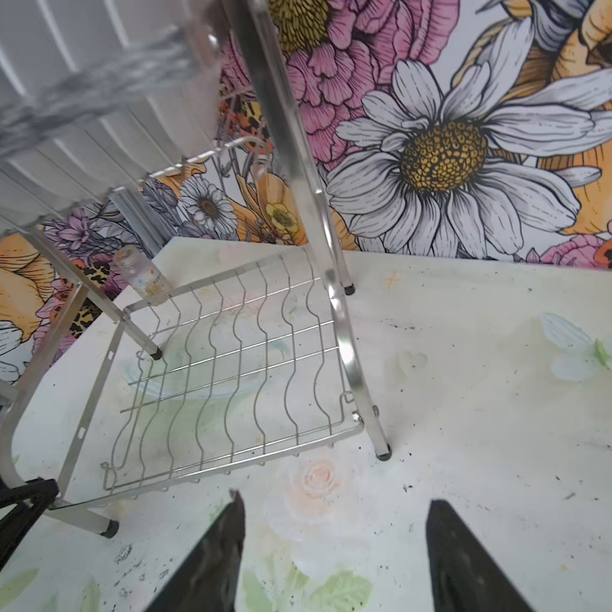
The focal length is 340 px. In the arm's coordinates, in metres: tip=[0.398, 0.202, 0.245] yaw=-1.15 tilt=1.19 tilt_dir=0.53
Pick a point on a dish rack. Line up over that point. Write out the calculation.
Dish rack: at (245, 383)
Where the gripper would land: (423, 597)
Offset right in the image ≈ -0.196 m
Offset up in the image ≈ 0.213 m
Image right, in the arm's axes = (cos(yaw), sin(yaw)) = (cos(-1.15), sin(-1.15)) = (0.408, -0.913)
Image up, in the arm's axes = (-sin(yaw), cos(yaw)) = (0.913, 0.408)
Move = offset right × image right + offset up × image up = -0.196 × (0.408, -0.913) + 0.213 × (0.913, 0.408) = (0.115, 0.266) m
Target = tip + move = (0.398, 0.202) + (0.115, 0.266) = (0.513, 0.468) m
Distance to move = √(0.115² + 0.266²) = 0.290 m
Lined up to begin with (within 0.02 m)? 0.290 ≥ 0.02, so no
